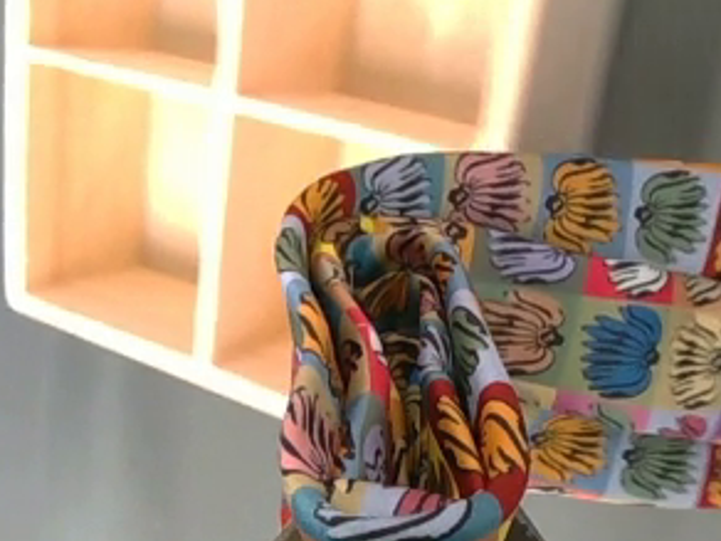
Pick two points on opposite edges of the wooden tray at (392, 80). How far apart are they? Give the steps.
Actual span ≈ 16.9 cm
Edges: (8, 80), (601, 80)
Span in pixels = 601 − 8 = 593 px
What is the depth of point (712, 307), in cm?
18.4
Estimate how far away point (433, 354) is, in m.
0.114
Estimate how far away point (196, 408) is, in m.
0.351
